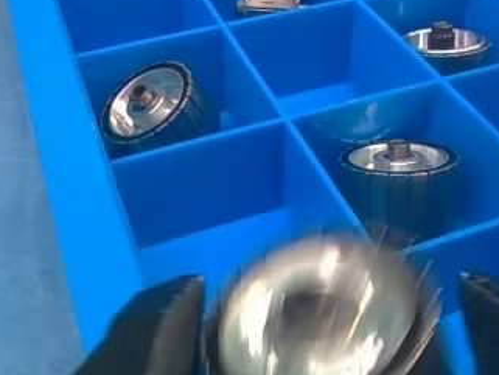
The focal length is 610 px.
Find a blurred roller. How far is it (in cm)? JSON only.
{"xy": [319, 330], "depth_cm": 9.5}
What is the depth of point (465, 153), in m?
0.181
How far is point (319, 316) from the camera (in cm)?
9.7
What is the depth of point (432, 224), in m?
0.176
